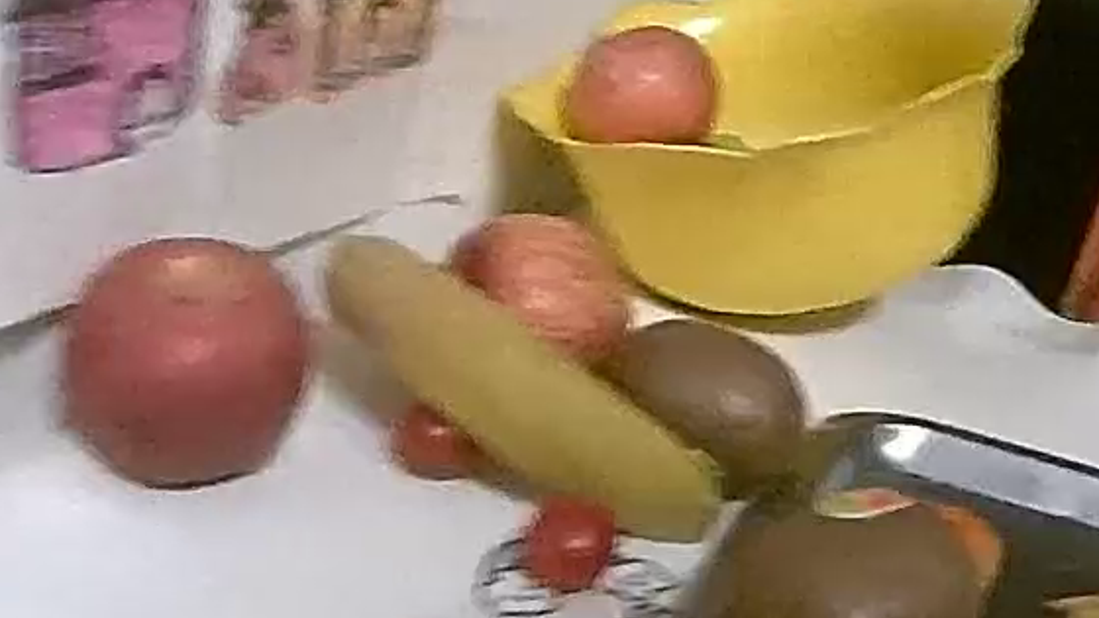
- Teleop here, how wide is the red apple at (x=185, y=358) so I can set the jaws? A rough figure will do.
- Approximately 65 mm.
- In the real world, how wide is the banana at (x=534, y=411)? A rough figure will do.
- Approximately 34 mm.
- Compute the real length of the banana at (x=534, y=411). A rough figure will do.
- Approximately 135 mm.
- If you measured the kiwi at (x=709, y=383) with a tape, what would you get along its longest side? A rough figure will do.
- Approximately 61 mm.
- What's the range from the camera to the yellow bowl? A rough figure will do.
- Approximately 523 mm.
